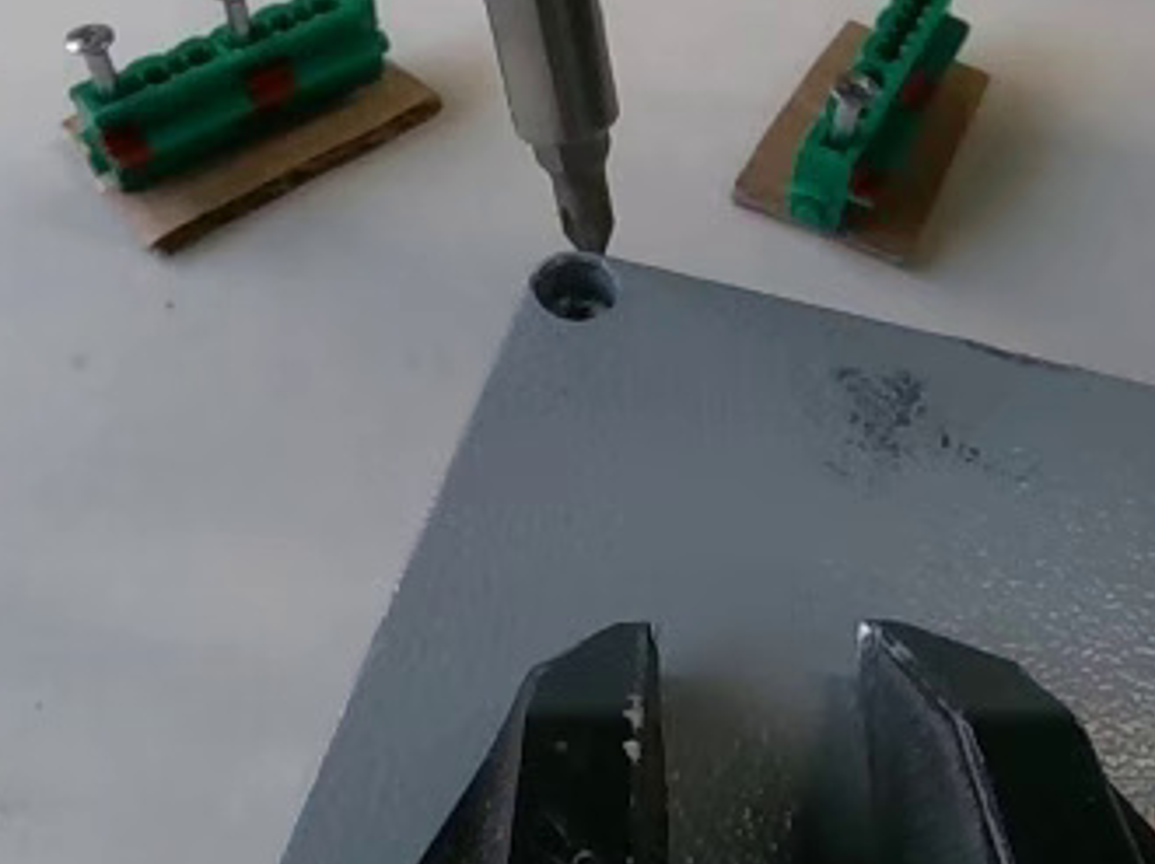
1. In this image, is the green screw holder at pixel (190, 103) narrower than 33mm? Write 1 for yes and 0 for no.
1
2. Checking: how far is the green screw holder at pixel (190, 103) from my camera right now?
0.196m
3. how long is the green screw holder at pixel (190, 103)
0.047m
